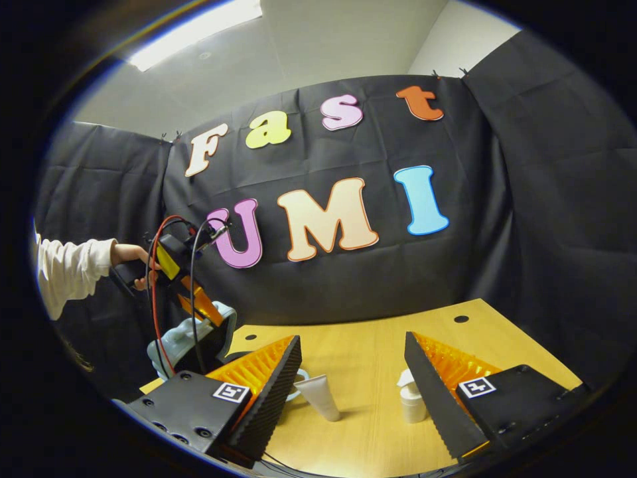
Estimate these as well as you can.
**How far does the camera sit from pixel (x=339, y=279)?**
about 812 mm

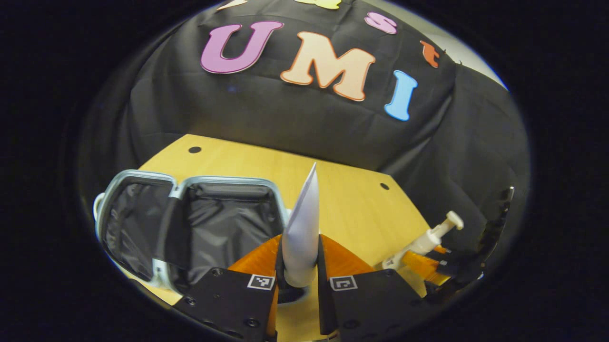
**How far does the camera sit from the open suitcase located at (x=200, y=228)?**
about 247 mm

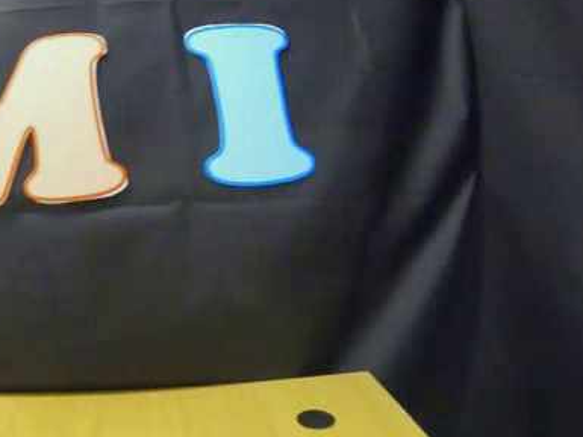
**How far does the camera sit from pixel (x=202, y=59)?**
about 735 mm

